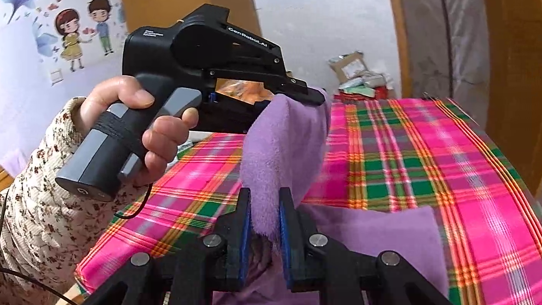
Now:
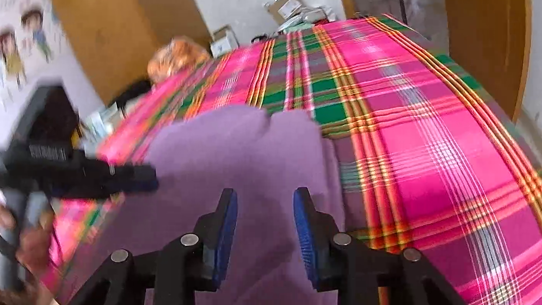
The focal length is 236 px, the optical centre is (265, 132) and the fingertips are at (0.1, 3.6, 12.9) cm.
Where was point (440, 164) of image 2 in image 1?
[494, 232]
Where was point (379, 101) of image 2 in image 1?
[455, 182]
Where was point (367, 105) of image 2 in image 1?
[447, 184]
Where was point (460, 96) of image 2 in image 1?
[507, 184]
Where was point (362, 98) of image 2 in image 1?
[443, 178]
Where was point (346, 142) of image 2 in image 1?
[437, 211]
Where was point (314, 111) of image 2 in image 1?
[410, 184]
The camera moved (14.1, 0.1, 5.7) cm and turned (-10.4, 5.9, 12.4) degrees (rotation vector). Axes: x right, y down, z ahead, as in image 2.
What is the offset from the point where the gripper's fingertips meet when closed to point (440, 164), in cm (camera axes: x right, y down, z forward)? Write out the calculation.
Match in image 1: (494, 232)
Lens distortion: too large to triangulate
Depth by eye ≈ 15.8 cm
Right of the camera ≈ 14.9 cm
Down from the camera ≈ 2.7 cm
Offset = (right, down, depth) − fingertips = (14.9, 2.7, 15.8) − (0.1, 3.6, 12.9) = (14.8, -0.9, 2.9) cm
Between the fingers? no
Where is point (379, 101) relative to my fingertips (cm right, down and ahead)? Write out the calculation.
Match in image 1: (455, 182)
Lens distortion: too large to triangulate
Depth by eye ≈ 25.5 cm
Right of the camera ≈ 13.6 cm
Down from the camera ≈ -3.7 cm
Offset = (right, down, depth) − fingertips = (13.6, -3.7, 25.5) − (0.1, 3.6, 12.9) = (13.5, -7.3, 12.6) cm
Between the fingers? no
